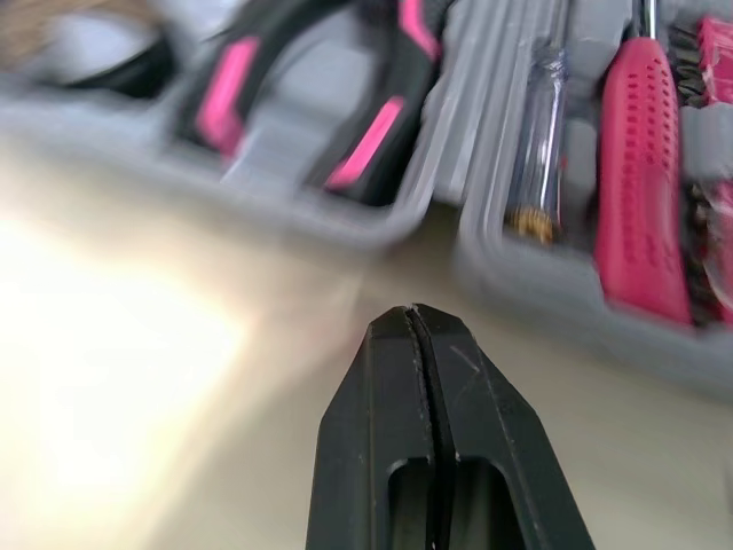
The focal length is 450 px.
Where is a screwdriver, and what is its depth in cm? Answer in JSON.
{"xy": [637, 245], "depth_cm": 10.3}
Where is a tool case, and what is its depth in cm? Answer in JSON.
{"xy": [548, 287], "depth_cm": 9.0}
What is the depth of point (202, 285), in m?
0.095
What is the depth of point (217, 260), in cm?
9.7
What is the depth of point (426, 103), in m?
0.108
